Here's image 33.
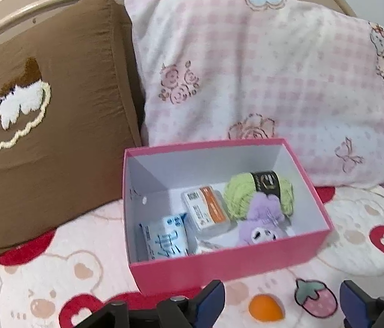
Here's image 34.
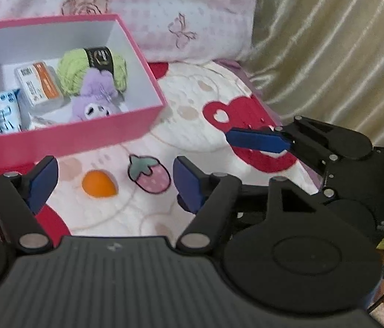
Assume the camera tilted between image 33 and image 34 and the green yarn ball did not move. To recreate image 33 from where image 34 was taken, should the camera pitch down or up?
Up.
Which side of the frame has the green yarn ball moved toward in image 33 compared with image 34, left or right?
Right.
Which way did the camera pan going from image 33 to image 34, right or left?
Right.
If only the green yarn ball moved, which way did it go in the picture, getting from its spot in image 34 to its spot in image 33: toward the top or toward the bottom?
Toward the bottom.
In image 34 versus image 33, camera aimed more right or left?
Right.
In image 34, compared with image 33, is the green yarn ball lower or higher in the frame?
Higher.
